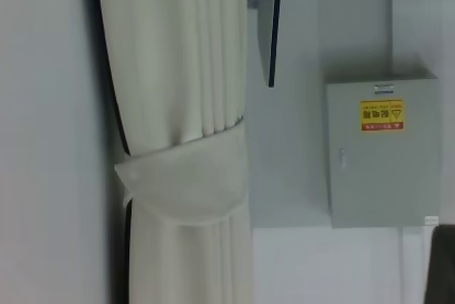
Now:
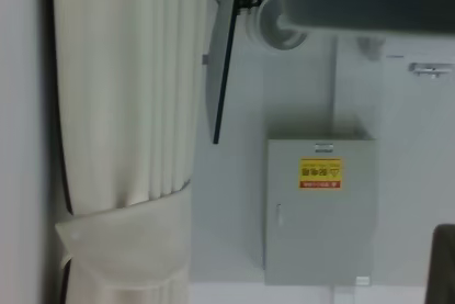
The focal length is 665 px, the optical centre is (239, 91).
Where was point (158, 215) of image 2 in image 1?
[213, 152]
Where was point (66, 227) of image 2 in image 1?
[124, 168]
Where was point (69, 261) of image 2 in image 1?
[130, 201]
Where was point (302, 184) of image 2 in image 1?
[364, 127]
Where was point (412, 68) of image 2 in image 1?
out of view
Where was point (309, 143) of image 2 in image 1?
[368, 85]
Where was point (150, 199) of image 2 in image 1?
[204, 136]
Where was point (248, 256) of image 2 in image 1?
[313, 201]
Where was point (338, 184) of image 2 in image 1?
[401, 126]
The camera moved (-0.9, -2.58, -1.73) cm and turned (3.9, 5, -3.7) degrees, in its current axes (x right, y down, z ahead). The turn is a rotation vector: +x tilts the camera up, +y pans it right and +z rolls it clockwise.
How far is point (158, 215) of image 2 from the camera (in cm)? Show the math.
Same point in image 1: (213, 152)
Lens distortion: small
With the camera's turn undone = (213, 152) rotated by (-3.9, -5, 3.7) degrees = (149, 195)
Shift in y = 195 - 215 = -20 px
Pixels from centre = 195 - 91 = 104 px
Depth = (focal length * move down - pixels from centre * move ahead) / shift = (665 * (-2.58) - 104 * (-1.73)) / (-20) = (-1715.7 - (-179.92)) / (-20) = -1535.78 / (-20) = 76.8 cm
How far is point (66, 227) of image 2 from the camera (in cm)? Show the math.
Same point in image 1: (124, 168)
Lens distortion: small
With the camera's turn undone = (124, 168) rotated by (-3.9, -5, 3.7) degrees = (55, 207)
Shift in y = 207 - 227 = -20 px
Pixels from centre = 207 - 91 = 116 px
Depth = (focal length * move down - pixels from centre * move ahead) / shift = (665 * (-2.58) - 116 * (-1.73)) / (-20) = (-1715.7 - (-200.68)) / (-20) = -1515.02 / (-20) = 75.8 cm
